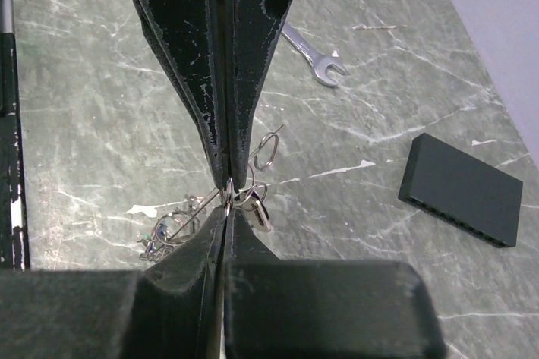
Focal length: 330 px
Tip to tip, the ridged black box near (454, 186) measures about 16 cm.
The Euclidean distance from the wrench near (319, 61) to the ridged black box near (454, 186) measures 25 cm.
The z-distance from the camera to the wrench near (319, 61) is 48 cm.
